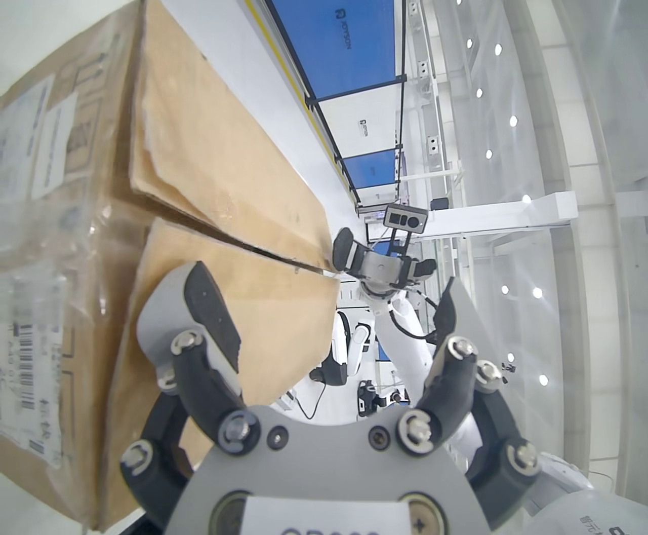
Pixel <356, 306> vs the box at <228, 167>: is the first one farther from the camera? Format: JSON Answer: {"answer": true}
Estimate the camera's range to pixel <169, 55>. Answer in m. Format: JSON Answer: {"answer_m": 0.12}
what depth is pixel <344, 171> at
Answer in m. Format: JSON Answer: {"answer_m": 4.10}
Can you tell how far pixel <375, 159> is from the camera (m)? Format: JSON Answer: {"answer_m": 3.79}
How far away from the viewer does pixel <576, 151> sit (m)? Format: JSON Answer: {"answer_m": 3.59}
